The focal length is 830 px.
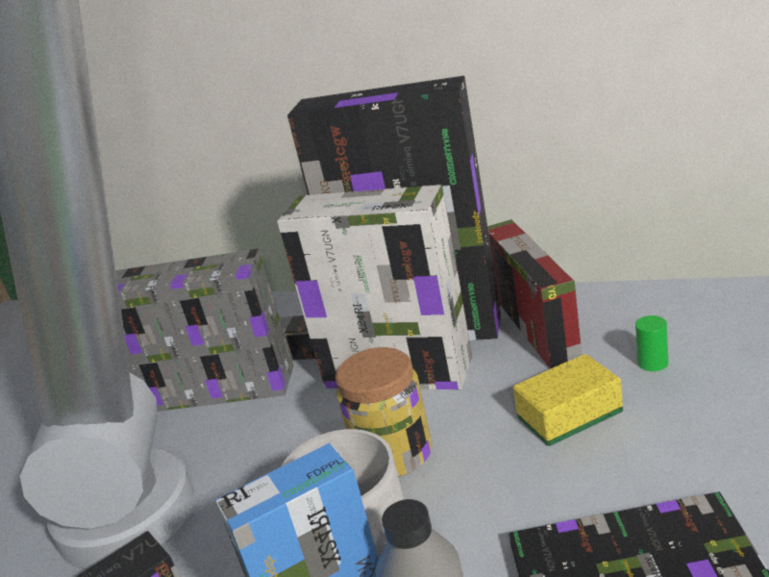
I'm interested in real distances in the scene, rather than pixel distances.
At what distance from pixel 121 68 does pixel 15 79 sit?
2.302 feet

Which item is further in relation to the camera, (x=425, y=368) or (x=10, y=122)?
(x=425, y=368)

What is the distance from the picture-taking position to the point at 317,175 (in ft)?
2.897

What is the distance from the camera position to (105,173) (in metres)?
1.339

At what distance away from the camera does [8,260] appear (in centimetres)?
342.2

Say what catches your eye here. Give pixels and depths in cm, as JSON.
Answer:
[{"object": "jar", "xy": [385, 403], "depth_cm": 73.2}]

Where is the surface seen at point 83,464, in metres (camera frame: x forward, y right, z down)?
(0.699, -0.255, 0.149)

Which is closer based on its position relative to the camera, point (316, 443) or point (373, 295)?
point (316, 443)

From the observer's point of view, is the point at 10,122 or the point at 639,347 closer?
the point at 10,122

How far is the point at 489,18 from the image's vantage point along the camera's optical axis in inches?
41.21

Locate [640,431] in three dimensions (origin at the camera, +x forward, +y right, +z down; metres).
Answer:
(0.764, 0.236, 0.132)

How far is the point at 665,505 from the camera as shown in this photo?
660 mm

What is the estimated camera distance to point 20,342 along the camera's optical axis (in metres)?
1.178

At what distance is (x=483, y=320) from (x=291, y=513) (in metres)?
0.459

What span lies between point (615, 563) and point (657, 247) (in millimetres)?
617

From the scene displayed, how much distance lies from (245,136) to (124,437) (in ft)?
2.066

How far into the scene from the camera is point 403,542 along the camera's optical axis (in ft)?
1.683

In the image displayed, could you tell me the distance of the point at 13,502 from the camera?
33.72 inches
